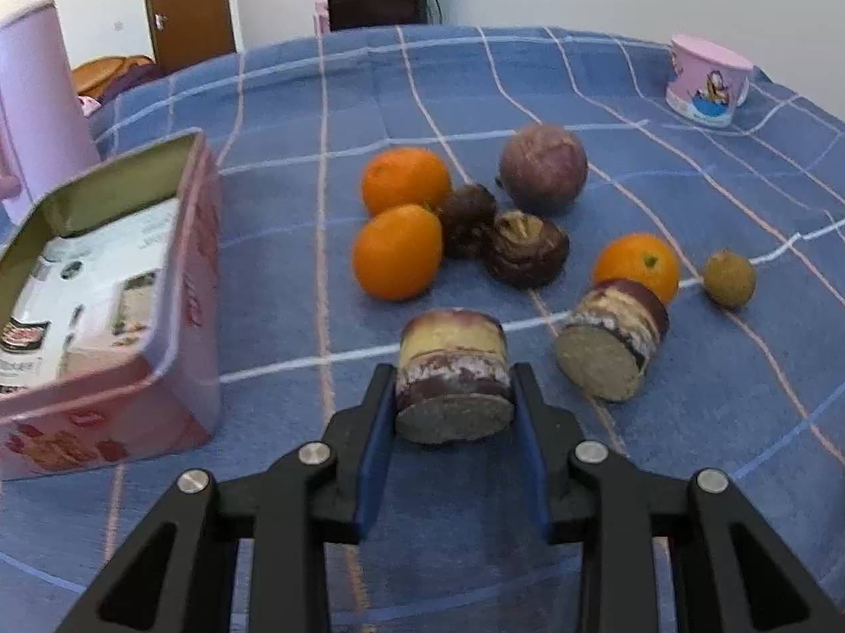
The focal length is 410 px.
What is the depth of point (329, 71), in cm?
36.5
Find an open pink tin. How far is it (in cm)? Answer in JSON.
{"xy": [186, 283], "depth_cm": 12.9}
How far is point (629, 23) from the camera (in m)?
0.954
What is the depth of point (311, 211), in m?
0.219
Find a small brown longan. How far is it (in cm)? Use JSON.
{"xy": [728, 277], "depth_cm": 15.4}
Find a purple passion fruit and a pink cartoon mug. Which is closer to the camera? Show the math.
Purple passion fruit: pixel (544, 168), depth ≈ 19.1 cm
Pink cartoon mug: pixel (705, 89), depth ≈ 34.2 cm
Compare the depths: 19.1 < 34.2
Closer to the camera: purple passion fruit
